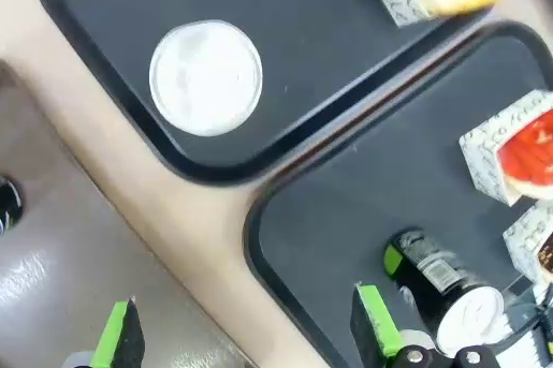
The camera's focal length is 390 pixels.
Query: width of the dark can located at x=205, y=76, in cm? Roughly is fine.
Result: 9
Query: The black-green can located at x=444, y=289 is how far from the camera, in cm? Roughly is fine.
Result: 22
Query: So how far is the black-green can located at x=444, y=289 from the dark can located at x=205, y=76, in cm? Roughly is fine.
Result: 22
